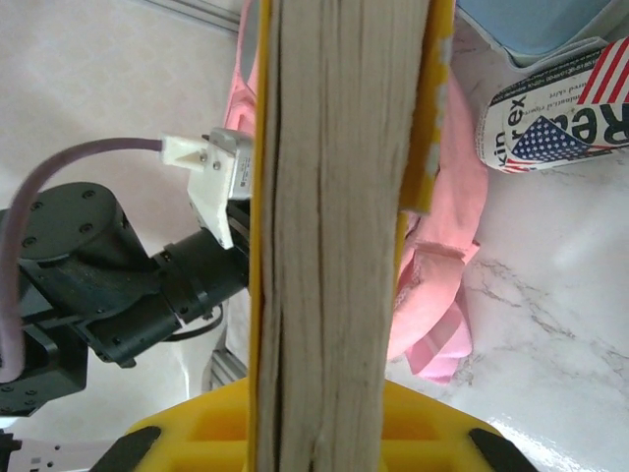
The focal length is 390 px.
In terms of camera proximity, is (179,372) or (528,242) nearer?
(528,242)

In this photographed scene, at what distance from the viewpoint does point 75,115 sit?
699 mm

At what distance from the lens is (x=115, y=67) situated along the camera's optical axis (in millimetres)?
728

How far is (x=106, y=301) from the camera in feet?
0.73

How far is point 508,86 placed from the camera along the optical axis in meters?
0.29

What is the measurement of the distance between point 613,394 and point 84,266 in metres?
0.31

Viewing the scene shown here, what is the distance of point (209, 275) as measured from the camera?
0.27m

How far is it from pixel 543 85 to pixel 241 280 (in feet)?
0.79

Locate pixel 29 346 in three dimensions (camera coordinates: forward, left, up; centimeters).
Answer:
(23.0, 17.1, -6.4)

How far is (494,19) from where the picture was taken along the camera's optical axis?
27.0 centimetres

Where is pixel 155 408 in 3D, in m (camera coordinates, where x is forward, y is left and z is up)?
(0.822, 0.340, -0.363)

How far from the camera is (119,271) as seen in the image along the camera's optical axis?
8.56 inches

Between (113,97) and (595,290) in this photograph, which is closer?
(595,290)

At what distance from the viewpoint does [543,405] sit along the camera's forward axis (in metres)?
0.26

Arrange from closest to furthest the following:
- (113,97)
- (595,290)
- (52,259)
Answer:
(52,259), (595,290), (113,97)

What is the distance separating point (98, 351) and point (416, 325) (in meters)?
0.22

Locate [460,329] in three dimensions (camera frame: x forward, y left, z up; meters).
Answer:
(0.312, -0.118, -0.073)

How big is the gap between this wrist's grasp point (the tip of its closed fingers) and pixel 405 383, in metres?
0.31

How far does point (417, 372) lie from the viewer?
33.4cm

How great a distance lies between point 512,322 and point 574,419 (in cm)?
6.9

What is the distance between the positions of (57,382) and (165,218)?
59.5cm

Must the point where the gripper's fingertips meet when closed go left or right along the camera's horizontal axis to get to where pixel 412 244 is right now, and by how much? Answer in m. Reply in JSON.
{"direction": "right", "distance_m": 0.072}

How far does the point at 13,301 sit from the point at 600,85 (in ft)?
1.10

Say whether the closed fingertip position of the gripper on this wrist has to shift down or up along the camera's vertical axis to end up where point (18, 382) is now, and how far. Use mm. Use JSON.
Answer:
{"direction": "down", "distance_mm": 48}

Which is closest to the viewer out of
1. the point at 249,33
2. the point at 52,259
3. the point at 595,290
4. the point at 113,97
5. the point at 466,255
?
the point at 52,259

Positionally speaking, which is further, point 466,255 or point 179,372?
point 179,372

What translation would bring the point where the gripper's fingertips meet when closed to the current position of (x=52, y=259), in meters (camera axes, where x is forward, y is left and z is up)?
(0.099, 0.132, 0.026)
